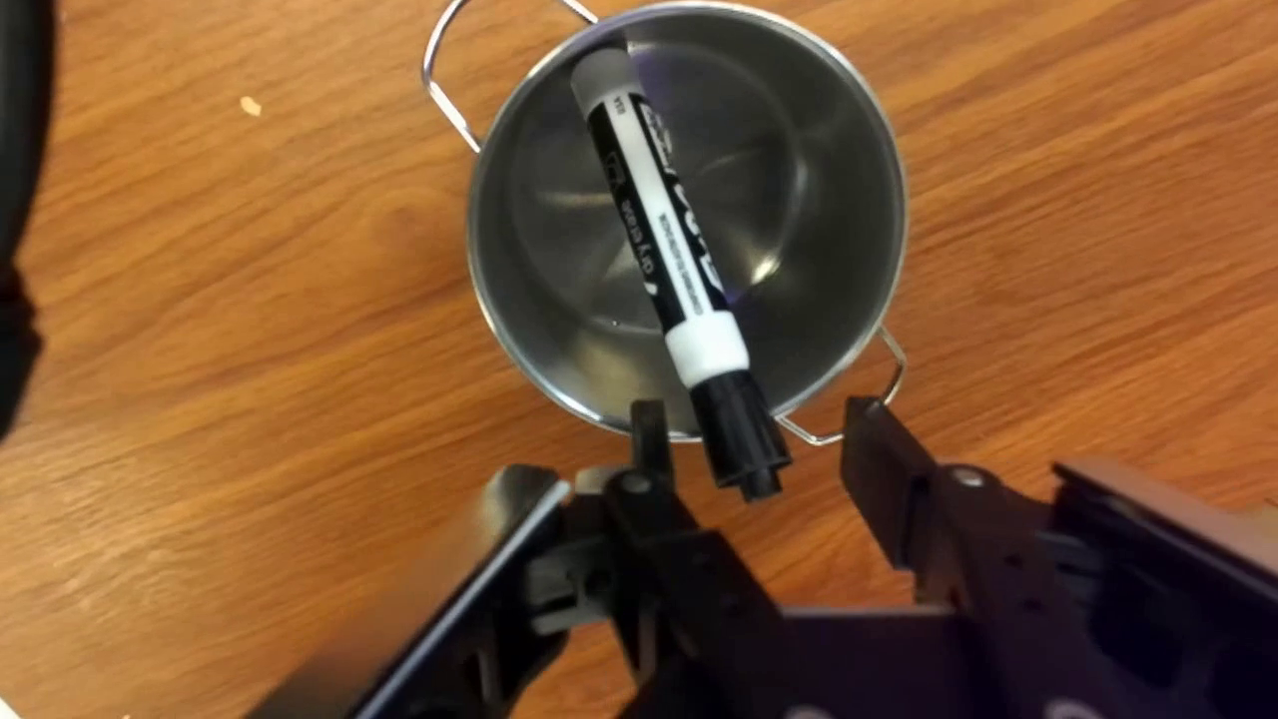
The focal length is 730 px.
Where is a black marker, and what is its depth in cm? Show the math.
Position in the image: (660, 216)
Endpoints: (646, 287), (711, 261)
Size in pixels = sqrt((711 - 646)**2 + (287 - 261)**2) = 70 px
Real size ~ 1.6 cm
Distance = focal length * real size / size in pixels = 730 * 1.6 / 70 = 16.7 cm
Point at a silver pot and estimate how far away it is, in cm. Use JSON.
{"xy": [849, 180], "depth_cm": 18.2}
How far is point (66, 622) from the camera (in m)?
0.25
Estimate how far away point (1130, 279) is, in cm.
24.3
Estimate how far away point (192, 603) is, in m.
0.25
